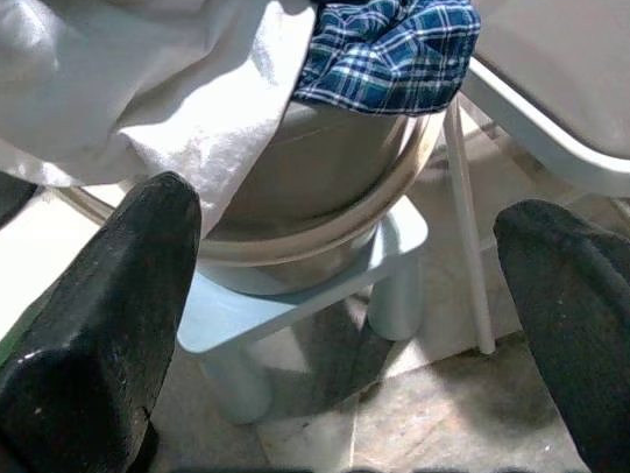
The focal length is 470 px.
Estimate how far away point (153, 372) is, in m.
0.076
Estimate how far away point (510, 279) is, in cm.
9.7
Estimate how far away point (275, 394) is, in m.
0.726
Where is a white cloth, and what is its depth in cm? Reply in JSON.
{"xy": [153, 68], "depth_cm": 19.2}
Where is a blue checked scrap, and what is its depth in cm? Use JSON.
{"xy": [390, 54], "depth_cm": 22.0}
